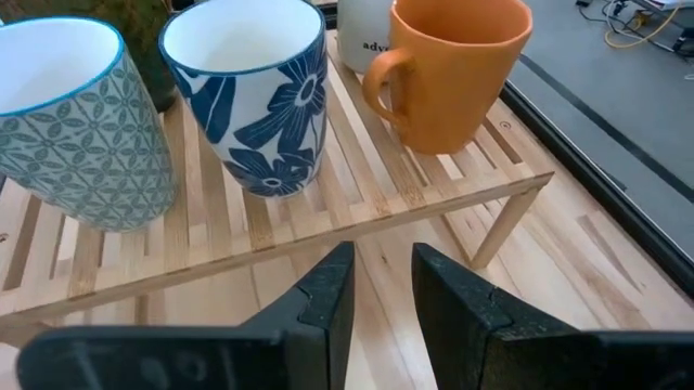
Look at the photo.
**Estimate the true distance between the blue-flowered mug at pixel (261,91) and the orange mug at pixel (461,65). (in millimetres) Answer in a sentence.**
Going straight from the blue-flowered mug at pixel (261,91) to the orange mug at pixel (461,65) covers 118 mm.

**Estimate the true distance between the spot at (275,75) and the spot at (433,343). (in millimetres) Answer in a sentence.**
Going straight from the spot at (275,75) to the spot at (433,343) covers 135 mm.

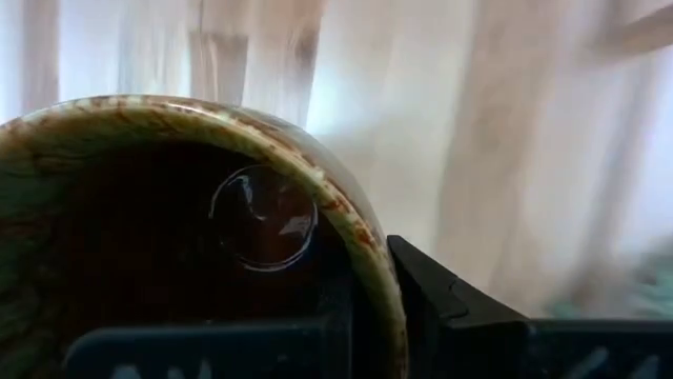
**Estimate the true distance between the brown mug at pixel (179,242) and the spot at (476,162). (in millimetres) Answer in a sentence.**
Going straight from the brown mug at pixel (179,242) to the spot at (476,162) covers 146 mm.

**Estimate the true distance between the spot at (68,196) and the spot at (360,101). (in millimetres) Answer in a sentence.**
Going straight from the spot at (68,196) to the spot at (360,101) covers 132 mm.

